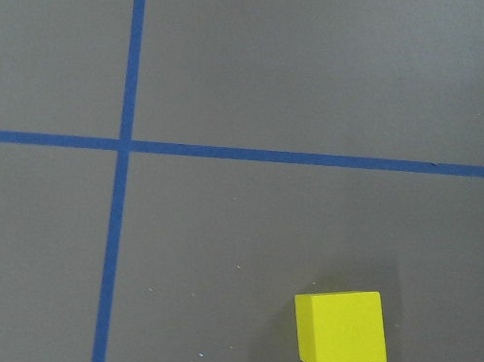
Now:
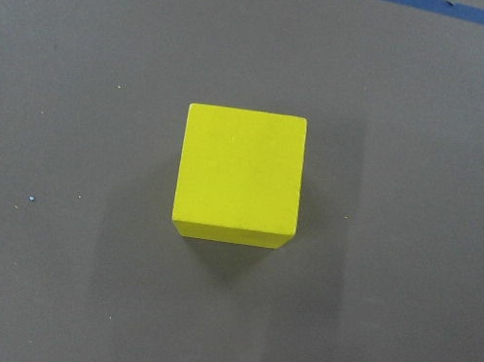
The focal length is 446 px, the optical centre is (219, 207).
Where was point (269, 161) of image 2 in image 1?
[364, 323]
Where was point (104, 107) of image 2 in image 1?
[230, 280]
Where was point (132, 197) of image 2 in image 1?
[262, 340]
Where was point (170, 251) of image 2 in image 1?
out of view
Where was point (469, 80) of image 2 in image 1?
[455, 217]
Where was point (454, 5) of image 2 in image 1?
[437, 165]
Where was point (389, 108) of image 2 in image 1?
[410, 246]
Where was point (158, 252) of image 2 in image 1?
out of view
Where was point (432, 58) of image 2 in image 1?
[430, 206]
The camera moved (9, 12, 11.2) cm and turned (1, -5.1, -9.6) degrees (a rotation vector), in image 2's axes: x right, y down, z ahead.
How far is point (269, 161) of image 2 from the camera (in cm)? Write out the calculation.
In image 1: (364, 323)
Lens distortion: small
Without the rotation = (364, 323) rotated by (-1, 5.1, 9.6) degrees = (387, 362)
Parallax in y = 362 - 161 = 201 px
Pixels from centre = 362 - 207 = 155 px
Depth = (focal length * move down - pixels from centre * move ahead) / parallax = (446 * 12 - 155 * 11.2) / 201 = (5352 - 1736) / 201 = 3616 / 201 = 18.0 cm
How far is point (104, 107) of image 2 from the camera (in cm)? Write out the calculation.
In image 1: (230, 280)
Lens distortion: small
Without the rotation = (230, 280) rotated by (-1, 5.1, 9.6) degrees = (257, 293)
Parallax in y = 293 - 107 = 186 px
Pixels from centre = 293 - 207 = 86 px
Depth = (focal length * move down - pixels from centre * move ahead) / parallax = (446 * 12 - 86 * 11.2) / 186 = (5352 - 963.2) / 186 = 4388.8 / 186 = 23.6 cm
